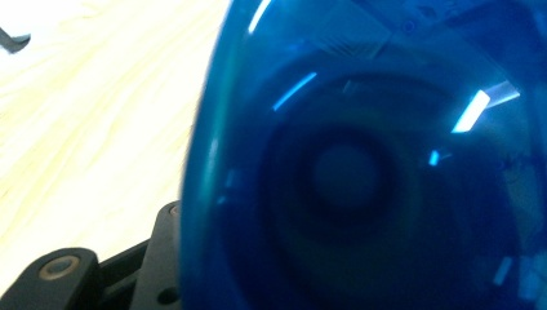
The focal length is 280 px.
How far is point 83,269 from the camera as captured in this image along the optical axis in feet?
0.18

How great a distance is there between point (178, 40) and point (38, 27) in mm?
1125

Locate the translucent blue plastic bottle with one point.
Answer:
[387, 168]

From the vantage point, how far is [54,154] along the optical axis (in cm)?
24.8

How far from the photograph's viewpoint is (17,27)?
1.01m

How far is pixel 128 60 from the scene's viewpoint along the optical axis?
273 mm

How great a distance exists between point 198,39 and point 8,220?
0.748 feet

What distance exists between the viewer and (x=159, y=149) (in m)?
0.25

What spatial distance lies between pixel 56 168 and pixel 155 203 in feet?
0.32

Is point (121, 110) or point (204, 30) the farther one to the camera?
point (204, 30)

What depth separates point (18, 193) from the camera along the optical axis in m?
0.24

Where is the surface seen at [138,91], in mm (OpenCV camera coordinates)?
(-127, -61, 263)

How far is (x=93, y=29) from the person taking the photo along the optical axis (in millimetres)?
285

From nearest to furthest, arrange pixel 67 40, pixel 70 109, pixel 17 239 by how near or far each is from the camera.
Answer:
pixel 17 239, pixel 70 109, pixel 67 40

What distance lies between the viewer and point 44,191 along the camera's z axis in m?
0.24

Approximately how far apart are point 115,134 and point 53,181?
0.06 m

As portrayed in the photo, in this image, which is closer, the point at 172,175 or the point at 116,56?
the point at 172,175

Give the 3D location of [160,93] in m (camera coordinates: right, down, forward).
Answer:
(-0.106, -0.058, 0.261)
